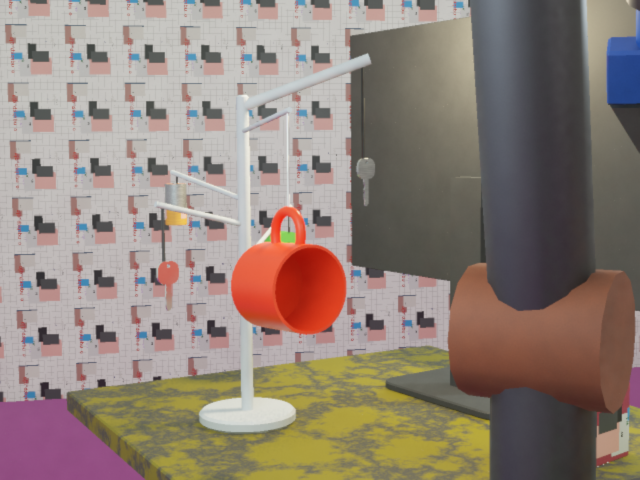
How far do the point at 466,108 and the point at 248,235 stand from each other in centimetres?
33.9

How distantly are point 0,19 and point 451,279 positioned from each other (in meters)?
3.269

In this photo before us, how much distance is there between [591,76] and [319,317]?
0.412 meters

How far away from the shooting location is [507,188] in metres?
0.602

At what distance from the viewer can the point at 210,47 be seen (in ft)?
13.780

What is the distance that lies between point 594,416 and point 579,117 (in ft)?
0.641

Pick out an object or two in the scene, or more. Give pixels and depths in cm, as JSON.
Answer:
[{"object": "battery", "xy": [176, 198], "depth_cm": 119.3}, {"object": "key", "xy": [366, 174], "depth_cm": 114.1}]

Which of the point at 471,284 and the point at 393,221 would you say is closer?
the point at 471,284

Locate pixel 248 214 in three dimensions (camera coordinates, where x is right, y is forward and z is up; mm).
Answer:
(-82, 1139, 29)

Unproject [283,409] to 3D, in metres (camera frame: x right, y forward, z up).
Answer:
(-0.043, 1.163, -0.199)

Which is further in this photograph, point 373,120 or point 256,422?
point 373,120

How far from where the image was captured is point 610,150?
1086 millimetres

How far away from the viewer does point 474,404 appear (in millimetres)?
1192

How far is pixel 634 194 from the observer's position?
106.3 cm

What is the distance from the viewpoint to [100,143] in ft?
13.626

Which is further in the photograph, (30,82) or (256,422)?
(30,82)

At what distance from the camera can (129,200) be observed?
4197 millimetres

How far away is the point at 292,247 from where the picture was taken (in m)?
0.952
